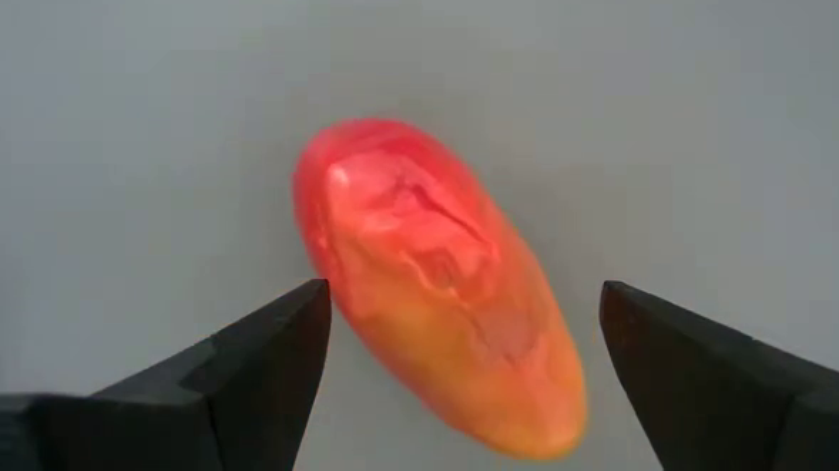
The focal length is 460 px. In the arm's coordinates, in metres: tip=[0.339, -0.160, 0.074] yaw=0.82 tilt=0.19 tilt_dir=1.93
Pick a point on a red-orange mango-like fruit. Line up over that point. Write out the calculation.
Red-orange mango-like fruit: pixel (436, 286)
Spot straight below the gripper: (457, 277)
Gap right in the picture ≈ -0.006 m
Gap up in the picture ≈ -0.003 m
Picture right, in the arm's axes = (cos(yaw), sin(yaw)) = (cos(0.82), sin(0.82)) = (0.682, 0.731)
Picture up, in the arm's axes = (-sin(yaw), cos(yaw)) = (-0.731, 0.682)
Move = gap right × picture right + gap up × picture up = -0.006 × (0.682, 0.731) + (-0.003) × (-0.731, 0.682) = (-0.002, -0.006) m
Target = tip + move = (0.339, -0.160) + (-0.002, -0.006) = (0.337, -0.166) m
Length of the move = √((-0.002)² + (-0.006)²) = 0.006 m
Lined up already (within 0.02 m)? 0.006 < 0.02, so yes
